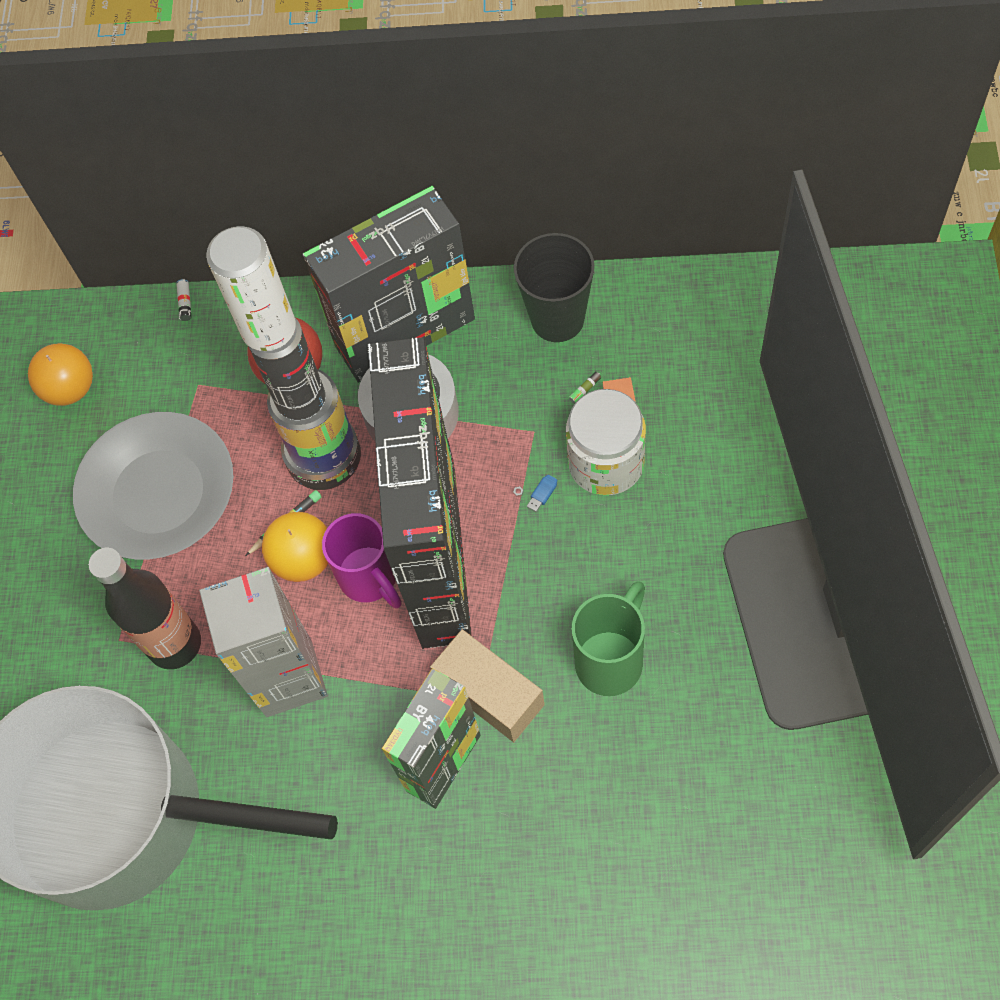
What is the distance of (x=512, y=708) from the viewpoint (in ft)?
4.75

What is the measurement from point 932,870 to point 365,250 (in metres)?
0.84

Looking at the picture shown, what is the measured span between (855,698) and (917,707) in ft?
0.86

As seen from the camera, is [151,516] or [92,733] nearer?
[92,733]

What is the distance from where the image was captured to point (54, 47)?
2899 mm

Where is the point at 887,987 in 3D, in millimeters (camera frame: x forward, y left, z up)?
(1367, -363, -457)

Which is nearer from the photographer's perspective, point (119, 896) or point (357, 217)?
point (119, 896)

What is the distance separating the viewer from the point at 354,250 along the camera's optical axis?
4.986 feet

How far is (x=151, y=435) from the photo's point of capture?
1653mm

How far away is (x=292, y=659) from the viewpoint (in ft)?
4.59

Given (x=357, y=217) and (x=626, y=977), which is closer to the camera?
(x=626, y=977)

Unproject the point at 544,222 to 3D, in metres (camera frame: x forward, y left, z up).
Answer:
(1.982, -0.061, 0.377)

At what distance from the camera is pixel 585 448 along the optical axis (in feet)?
4.95

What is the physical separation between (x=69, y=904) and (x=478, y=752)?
16.72 inches

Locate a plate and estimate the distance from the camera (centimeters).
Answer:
(153, 485), 163.6 centimeters

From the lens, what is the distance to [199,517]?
1.61 metres

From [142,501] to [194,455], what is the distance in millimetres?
77

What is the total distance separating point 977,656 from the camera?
1491 mm

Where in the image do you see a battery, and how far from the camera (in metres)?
(585, 387), 1.641 metres
